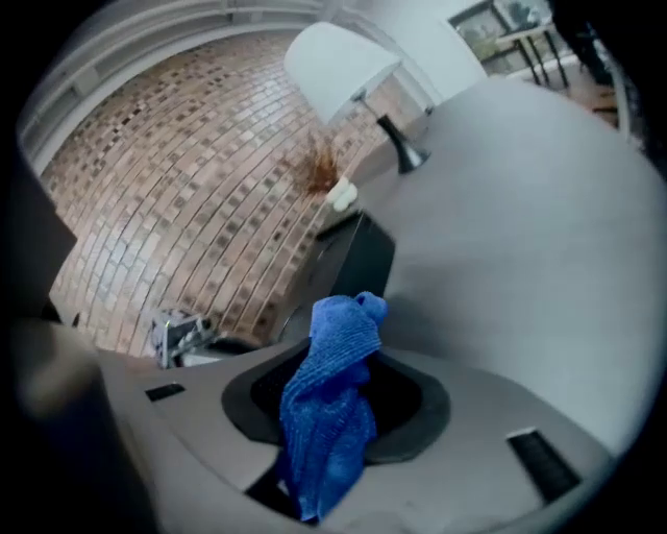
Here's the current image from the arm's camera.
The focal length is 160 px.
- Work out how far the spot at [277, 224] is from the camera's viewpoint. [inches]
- Depth: 26.7 inches.
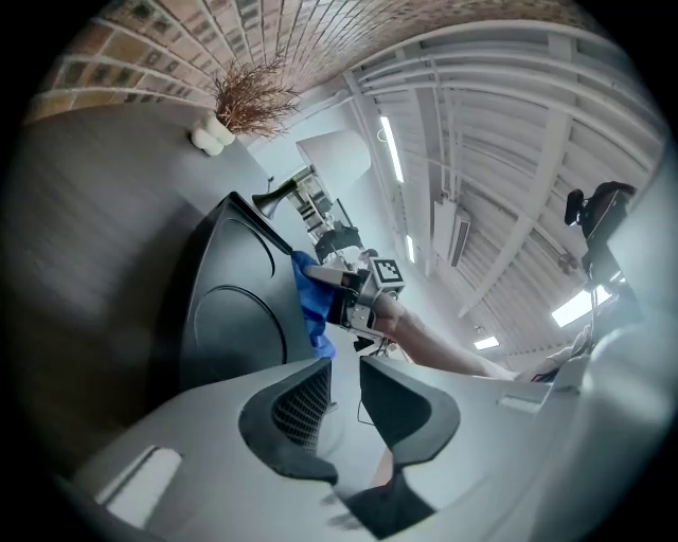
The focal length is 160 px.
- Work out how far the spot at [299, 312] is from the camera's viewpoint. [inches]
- Depth: 7.7 inches.
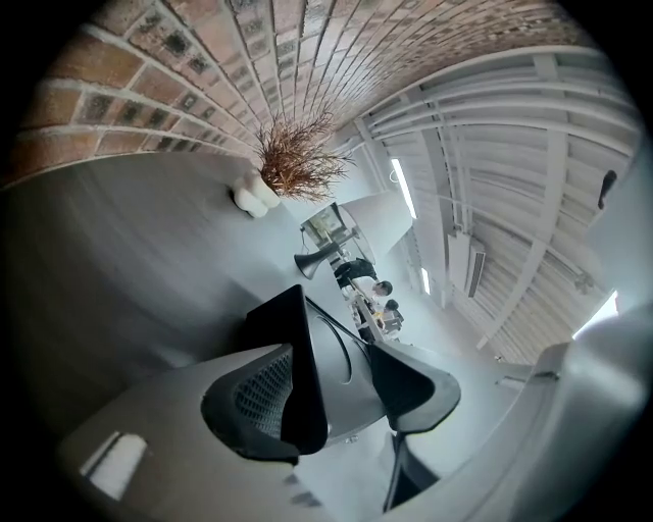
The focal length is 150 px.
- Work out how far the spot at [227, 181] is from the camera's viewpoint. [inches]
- Depth: 12.2 inches.
